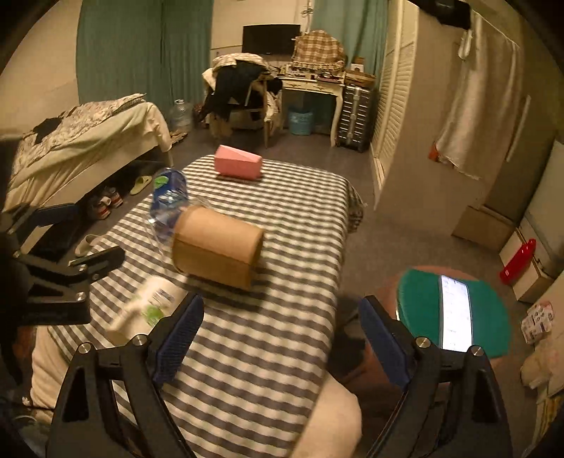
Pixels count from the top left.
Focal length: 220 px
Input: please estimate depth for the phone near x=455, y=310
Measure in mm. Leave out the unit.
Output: 261
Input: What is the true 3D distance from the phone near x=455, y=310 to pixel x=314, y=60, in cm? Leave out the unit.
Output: 247.0
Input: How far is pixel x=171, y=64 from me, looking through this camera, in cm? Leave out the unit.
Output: 226.5
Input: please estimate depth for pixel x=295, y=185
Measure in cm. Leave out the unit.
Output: 43.8
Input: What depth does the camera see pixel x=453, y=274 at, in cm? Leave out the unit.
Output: 33.3
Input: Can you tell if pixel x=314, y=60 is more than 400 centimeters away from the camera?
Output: No
